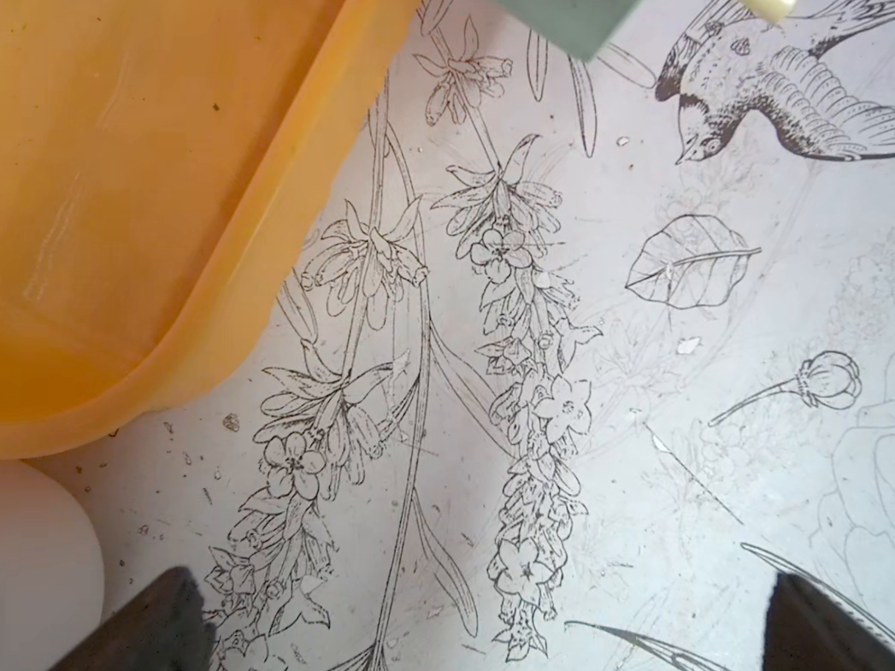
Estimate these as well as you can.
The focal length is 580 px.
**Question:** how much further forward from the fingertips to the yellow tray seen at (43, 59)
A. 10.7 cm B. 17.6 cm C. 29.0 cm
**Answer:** B

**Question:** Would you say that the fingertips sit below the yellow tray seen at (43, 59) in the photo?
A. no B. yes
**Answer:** B

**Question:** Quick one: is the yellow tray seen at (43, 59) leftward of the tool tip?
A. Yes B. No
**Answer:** A

